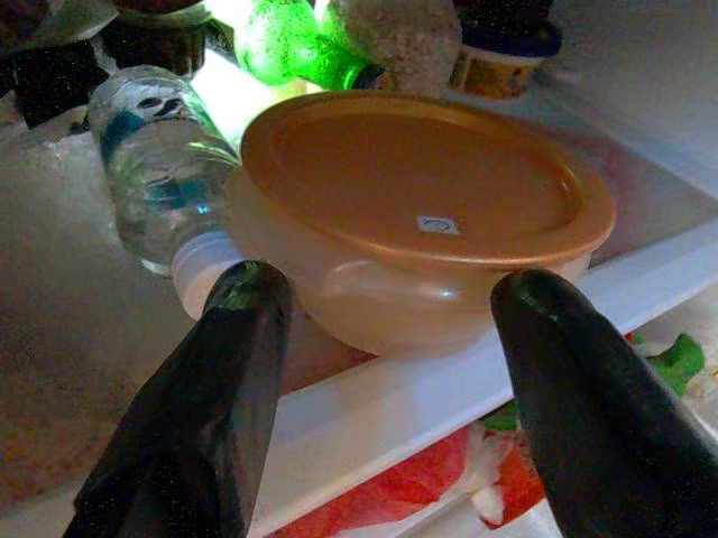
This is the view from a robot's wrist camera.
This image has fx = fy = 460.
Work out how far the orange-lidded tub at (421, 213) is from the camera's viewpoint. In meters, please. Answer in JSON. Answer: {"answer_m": 0.138}
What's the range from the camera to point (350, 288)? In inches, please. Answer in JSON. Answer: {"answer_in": 5.0}
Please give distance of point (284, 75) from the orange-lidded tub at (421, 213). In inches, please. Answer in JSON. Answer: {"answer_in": 9.4}
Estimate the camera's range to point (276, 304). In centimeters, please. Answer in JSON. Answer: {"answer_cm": 8.8}
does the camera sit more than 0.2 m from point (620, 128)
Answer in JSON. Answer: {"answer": true}
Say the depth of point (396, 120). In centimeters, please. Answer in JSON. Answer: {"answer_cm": 20.1}
